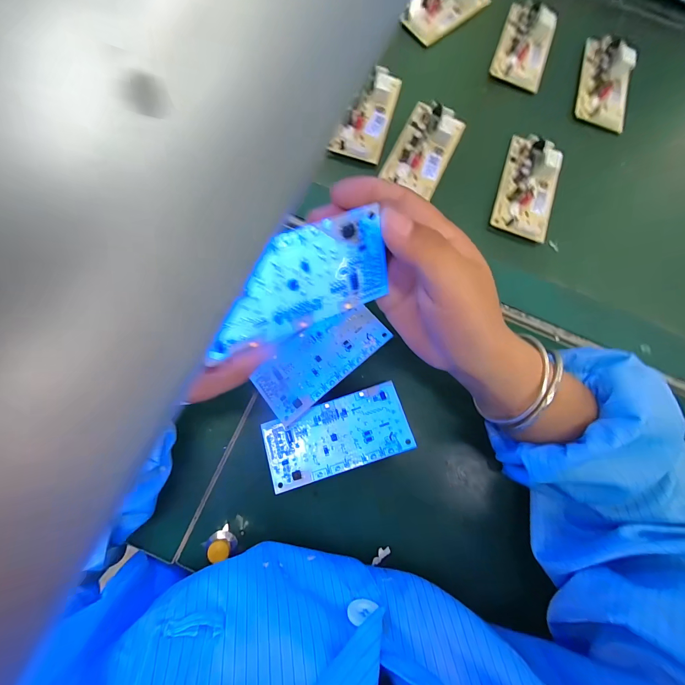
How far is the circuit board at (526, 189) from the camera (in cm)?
32.0
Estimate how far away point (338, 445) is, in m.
0.253
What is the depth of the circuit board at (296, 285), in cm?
17.2
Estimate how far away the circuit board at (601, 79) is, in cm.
34.8
